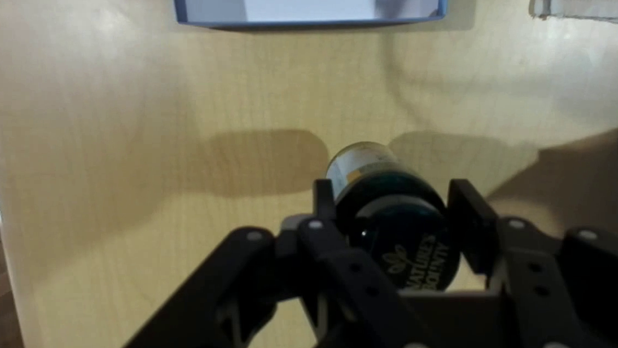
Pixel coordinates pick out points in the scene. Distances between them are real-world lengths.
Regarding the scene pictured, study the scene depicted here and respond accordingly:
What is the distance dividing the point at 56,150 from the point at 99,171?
0.035m

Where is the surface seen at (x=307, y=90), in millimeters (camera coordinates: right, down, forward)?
(-1, -62, 298)

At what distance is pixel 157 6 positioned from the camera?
284mm

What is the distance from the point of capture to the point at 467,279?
0.341 metres

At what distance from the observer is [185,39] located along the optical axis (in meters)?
0.290

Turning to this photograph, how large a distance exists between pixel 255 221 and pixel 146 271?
0.348ft

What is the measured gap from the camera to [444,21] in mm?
280

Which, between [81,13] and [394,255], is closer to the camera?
[394,255]

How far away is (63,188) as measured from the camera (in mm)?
328

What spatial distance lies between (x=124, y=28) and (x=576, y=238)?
29.9 cm

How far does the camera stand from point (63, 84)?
11.94 inches

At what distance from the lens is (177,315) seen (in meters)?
0.088

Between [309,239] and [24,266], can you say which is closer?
[309,239]

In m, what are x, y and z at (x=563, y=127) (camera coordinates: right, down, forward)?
(0.194, -0.035, 0.300)

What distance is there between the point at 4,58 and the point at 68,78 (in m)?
0.047

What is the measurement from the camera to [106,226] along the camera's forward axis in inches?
13.28

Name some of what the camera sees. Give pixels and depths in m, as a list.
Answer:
- bottle (397,216): 0.138 m

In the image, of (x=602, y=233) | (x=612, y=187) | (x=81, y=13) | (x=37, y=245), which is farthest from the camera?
(x=37, y=245)
